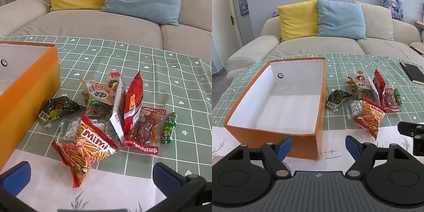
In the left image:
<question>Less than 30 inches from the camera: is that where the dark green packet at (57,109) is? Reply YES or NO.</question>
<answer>YES</answer>
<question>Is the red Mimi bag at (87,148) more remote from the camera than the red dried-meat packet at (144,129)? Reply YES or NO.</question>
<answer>NO</answer>
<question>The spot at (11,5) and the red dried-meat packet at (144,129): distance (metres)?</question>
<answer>1.158 metres</answer>
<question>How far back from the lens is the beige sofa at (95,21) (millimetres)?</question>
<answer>868 millimetres</answer>
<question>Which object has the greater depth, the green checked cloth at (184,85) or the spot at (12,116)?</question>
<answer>The green checked cloth at (184,85)</answer>
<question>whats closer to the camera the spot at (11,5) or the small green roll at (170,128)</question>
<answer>The small green roll at (170,128)</answer>
